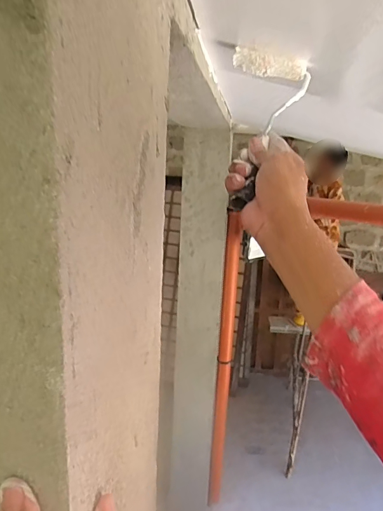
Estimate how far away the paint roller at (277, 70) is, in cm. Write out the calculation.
Edges: (244, 47), (240, 210)
Actual size ≈ 20.8 cm
Size in the image = √((244 − 240)² + (210 − 47)²) = 163 px
Focal length ≈ 390 px
Depth = focal length × actual size ÷ size in the image = 390 × 20.8 ÷ 163 = 49.8 cm
